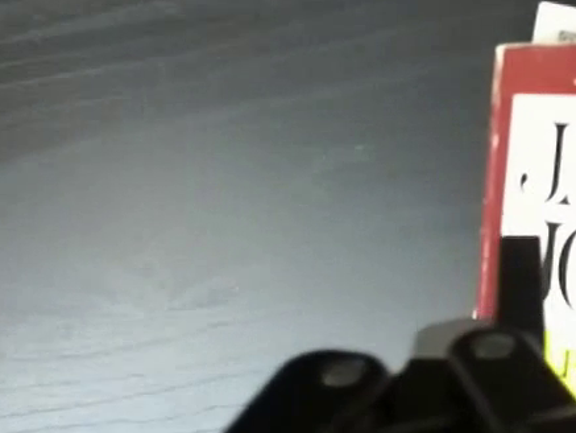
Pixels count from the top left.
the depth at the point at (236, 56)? approx. 260 millimetres
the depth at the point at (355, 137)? approx. 251 millimetres
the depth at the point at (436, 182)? approx. 244 millimetres
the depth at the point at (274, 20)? approx. 256 millimetres
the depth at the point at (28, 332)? approx. 283 millimetres
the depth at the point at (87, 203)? approx. 275 millimetres
